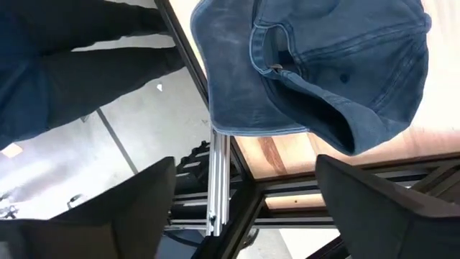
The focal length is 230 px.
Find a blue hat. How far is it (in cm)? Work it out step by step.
Position in the image: (317, 62)
Endpoints: (208, 77), (425, 77)
Span in pixels = 425 − 208 = 217 px
Physical span ≈ 21.3 cm
Distance from the camera = focal length × physical span ÷ span in pixels = 230 × 21.3 ÷ 217 = 22.6 cm
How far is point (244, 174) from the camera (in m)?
0.351
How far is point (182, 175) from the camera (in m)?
0.453
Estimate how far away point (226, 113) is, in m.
0.265
